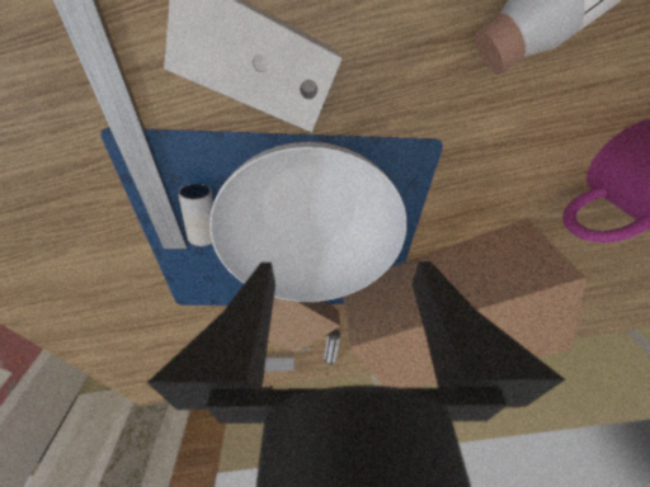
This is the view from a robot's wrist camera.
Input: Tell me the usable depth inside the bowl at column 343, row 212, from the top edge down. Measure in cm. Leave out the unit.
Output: 4.7
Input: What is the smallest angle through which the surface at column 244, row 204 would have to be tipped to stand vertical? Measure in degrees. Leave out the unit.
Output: 49
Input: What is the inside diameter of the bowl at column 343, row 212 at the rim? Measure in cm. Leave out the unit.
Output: 15.5
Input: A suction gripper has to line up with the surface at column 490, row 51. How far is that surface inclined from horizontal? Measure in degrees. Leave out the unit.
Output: 90
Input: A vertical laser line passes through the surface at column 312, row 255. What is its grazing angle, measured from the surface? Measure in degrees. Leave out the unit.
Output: 53
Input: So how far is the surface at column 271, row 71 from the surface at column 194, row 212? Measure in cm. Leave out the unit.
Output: 12.9
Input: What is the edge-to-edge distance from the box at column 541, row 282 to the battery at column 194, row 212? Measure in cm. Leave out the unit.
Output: 15.3
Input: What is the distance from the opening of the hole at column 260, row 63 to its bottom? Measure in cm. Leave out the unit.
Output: 0.3
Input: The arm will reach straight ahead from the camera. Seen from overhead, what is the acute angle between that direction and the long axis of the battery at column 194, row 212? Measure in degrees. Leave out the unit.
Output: 12
